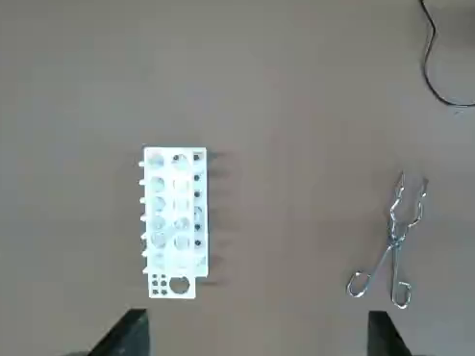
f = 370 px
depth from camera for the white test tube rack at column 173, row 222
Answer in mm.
The camera is 540 millimeters from the white test tube rack at column 173, row 222.
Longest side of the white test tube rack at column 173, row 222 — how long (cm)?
Roughly 22.4 centimeters.
